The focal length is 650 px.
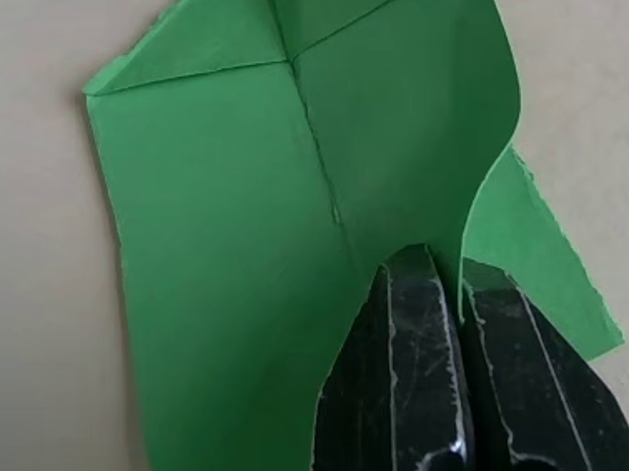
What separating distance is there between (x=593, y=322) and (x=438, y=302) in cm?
3.4

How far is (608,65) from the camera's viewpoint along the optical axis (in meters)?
0.12

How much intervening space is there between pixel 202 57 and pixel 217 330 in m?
0.06

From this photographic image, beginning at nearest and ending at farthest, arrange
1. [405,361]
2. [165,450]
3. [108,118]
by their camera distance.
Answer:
[405,361] < [165,450] < [108,118]

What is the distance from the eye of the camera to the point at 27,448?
0.10 metres

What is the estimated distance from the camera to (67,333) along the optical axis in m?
0.11

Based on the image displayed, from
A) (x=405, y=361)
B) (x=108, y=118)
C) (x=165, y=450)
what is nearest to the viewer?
(x=405, y=361)

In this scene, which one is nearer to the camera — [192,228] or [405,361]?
[405,361]

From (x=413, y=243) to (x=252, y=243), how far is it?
2.8 cm

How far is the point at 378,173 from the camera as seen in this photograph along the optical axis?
11.5 cm

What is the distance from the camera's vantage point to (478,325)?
74 mm

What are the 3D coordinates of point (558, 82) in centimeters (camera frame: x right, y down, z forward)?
(4.6, -2.9, 11.7)

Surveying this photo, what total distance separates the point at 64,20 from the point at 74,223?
1.84 inches

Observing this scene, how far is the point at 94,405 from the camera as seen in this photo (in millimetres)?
102

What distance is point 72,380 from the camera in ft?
0.34

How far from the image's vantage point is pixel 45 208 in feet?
0.39

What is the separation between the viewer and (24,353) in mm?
106

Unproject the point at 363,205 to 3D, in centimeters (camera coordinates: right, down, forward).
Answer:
(0.9, -0.5, 11.5)

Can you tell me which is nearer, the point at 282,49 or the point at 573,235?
the point at 573,235

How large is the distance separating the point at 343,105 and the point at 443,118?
0.071ft

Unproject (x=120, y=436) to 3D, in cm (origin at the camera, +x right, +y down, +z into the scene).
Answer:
(-2.8, 2.9, 10.0)

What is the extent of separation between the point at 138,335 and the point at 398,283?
44 millimetres
